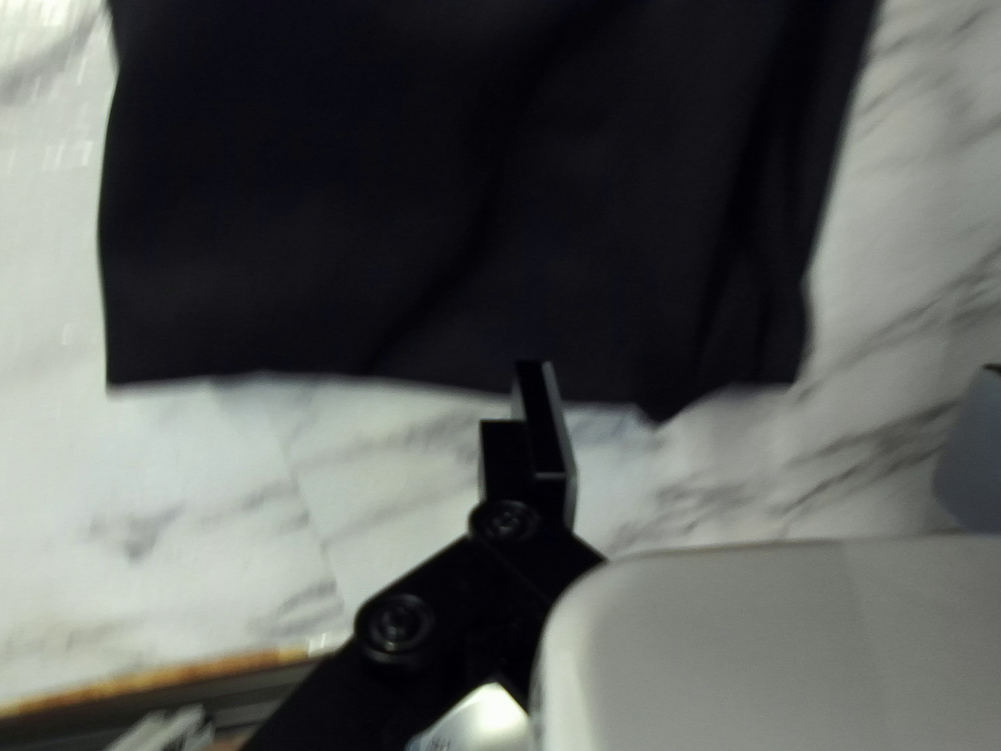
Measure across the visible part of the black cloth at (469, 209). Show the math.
Physical span ~ 23.6 cm
Edge pixels: (100, 209), (821, 209)
Span in pixels = 821 - 100 = 721 px
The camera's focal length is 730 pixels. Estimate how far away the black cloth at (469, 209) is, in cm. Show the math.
Distance from the camera = focal length * physical span / span in pixels = 730 * 23.6 / 721 = 23.9 cm
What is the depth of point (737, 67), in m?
0.218
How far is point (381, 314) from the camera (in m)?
0.239
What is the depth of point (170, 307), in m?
0.235
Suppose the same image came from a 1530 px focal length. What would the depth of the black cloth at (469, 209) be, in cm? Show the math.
Distance from the camera = focal length * physical span / span in pixels = 1530 * 23.6 / 721 = 50.1 cm
